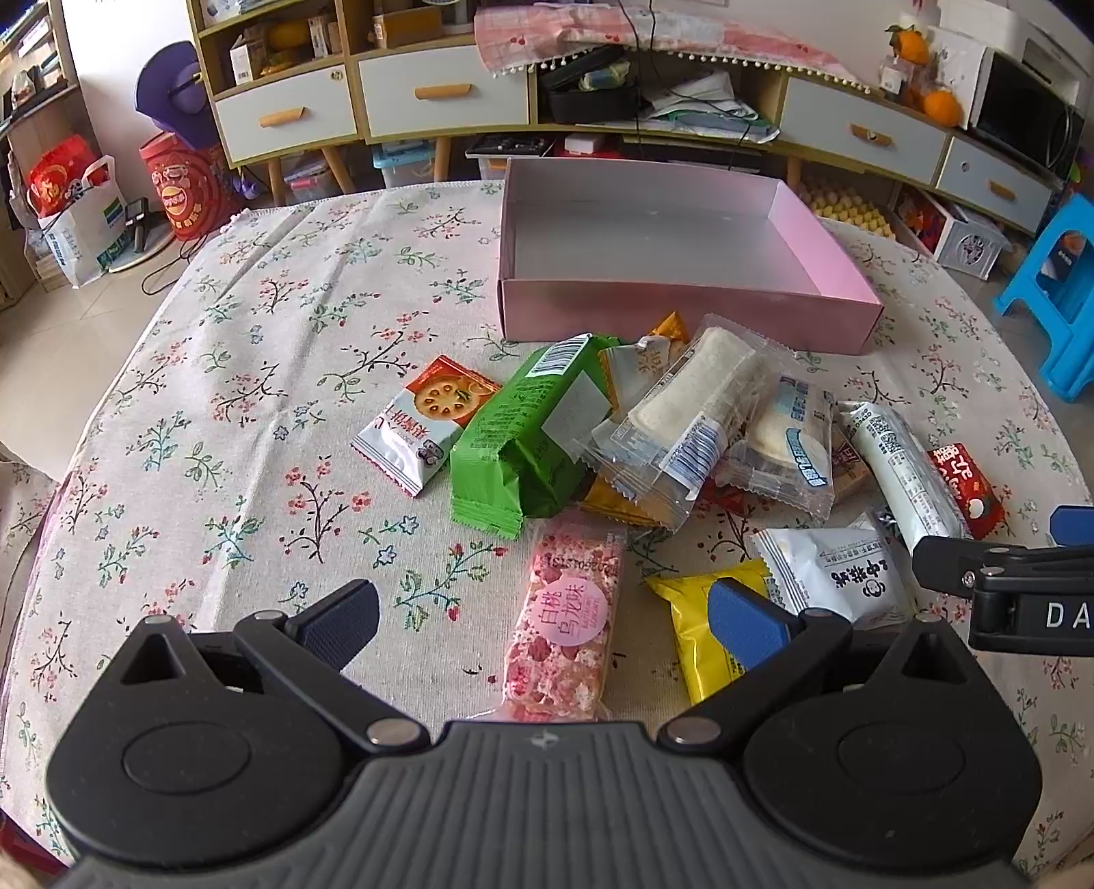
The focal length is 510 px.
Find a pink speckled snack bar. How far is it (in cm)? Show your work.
Position in the image: (556, 658)
Endpoints: (522, 610), (612, 625)
Size in pixels = √((612 − 522)² + (625 − 610)²) = 91 px
True size ≈ 3.4 cm
Depth = focal length × true size ÷ size in pixels = 510 × 3.4 ÷ 91 = 19.1 cm
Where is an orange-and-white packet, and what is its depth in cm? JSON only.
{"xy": [411, 436], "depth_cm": 24.9}
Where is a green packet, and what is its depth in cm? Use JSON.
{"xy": [514, 467], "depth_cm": 19.7}
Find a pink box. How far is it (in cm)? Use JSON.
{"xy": [606, 245], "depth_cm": 37.1}
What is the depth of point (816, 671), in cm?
7.3
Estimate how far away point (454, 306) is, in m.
0.325
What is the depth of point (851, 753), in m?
0.048
